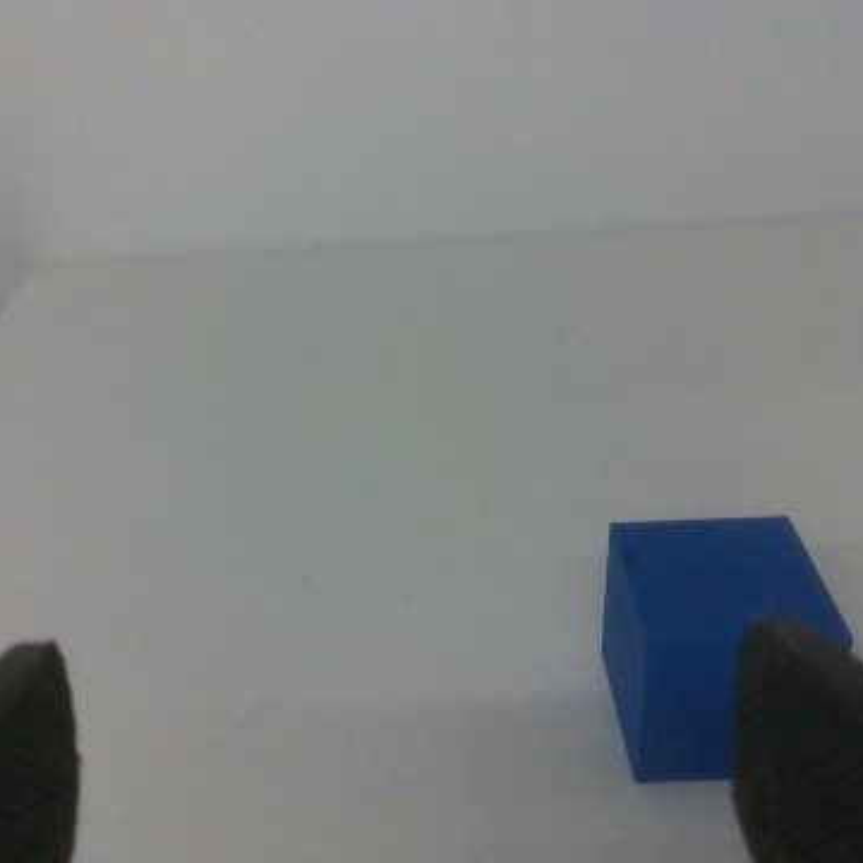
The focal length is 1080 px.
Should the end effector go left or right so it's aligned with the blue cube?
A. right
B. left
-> A.
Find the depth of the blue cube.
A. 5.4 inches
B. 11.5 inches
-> B.
